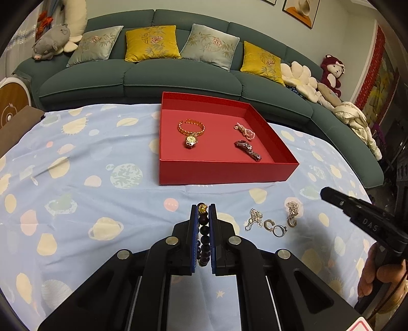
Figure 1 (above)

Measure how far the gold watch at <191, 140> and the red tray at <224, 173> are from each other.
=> 9.7 cm.
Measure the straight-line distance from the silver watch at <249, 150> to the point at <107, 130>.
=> 29.2 cm.
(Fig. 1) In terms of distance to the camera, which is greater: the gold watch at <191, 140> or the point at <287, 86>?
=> The point at <287, 86>.
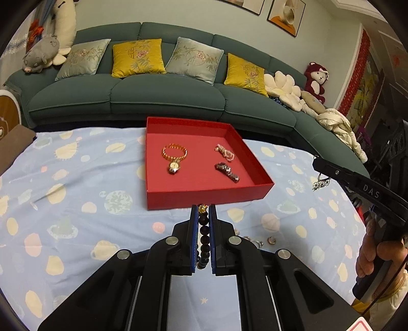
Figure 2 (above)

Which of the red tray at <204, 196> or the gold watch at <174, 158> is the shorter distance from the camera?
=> The red tray.
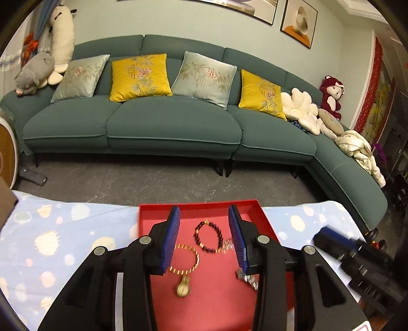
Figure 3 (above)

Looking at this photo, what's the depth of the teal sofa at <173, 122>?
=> 72.6 cm.
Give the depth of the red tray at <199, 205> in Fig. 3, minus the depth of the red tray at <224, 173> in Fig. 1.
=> 6.1 cm.
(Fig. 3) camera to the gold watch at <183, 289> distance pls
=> 18.6 cm.
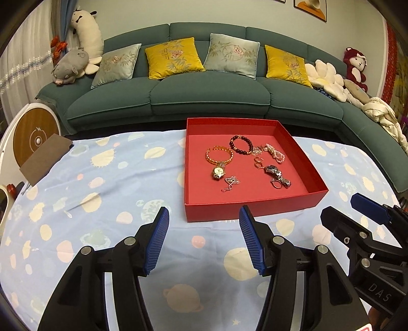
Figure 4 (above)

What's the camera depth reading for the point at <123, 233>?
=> 20.3 cm.
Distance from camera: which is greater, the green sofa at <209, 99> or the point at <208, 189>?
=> The green sofa at <209, 99>.
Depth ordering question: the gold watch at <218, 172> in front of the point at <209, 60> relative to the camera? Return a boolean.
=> True
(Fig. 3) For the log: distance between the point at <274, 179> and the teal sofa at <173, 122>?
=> 88.3 cm.
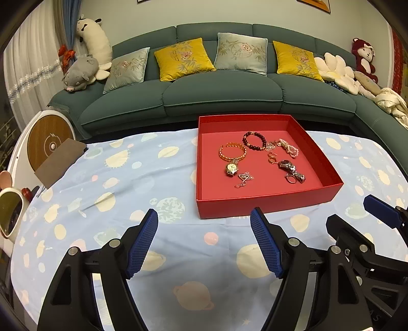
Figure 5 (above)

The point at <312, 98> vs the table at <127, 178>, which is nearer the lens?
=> The table at <127, 178>.
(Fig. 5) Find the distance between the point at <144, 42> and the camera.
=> 104.7 cm.
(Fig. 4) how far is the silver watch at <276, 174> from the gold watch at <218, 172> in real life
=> 11.4 cm.
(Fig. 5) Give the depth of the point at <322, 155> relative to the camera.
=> 23.8 cm.
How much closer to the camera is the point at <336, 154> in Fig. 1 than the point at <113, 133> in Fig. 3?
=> 16.5 cm.
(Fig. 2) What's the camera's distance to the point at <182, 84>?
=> 90.0 cm.
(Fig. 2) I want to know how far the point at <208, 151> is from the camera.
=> 40.4 cm.
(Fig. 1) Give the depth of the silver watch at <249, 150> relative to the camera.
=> 30.9 cm.
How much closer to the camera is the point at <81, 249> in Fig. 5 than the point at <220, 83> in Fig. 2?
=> 103.2 cm.
